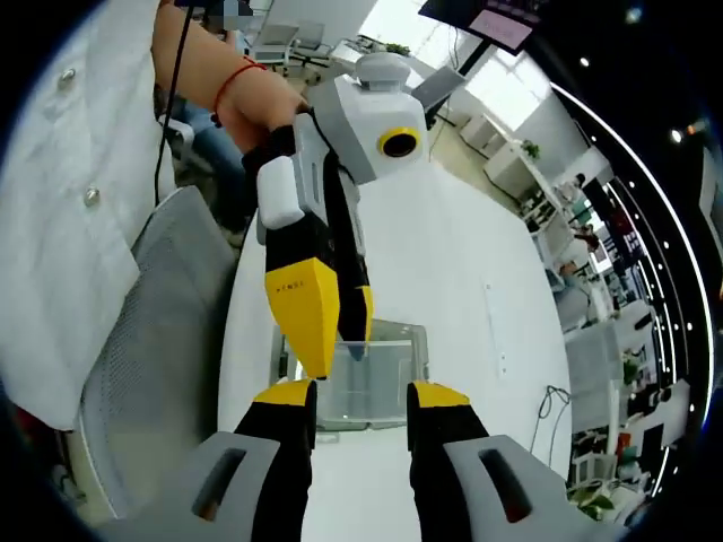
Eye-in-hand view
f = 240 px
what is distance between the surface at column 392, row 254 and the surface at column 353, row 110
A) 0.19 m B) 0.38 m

B)

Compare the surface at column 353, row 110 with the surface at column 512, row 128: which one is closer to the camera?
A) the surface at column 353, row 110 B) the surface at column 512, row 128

A)

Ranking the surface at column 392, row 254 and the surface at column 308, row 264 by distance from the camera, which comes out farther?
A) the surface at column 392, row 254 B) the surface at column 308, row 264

A)

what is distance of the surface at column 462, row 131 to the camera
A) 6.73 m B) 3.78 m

B)

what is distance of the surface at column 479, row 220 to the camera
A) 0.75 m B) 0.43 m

A)

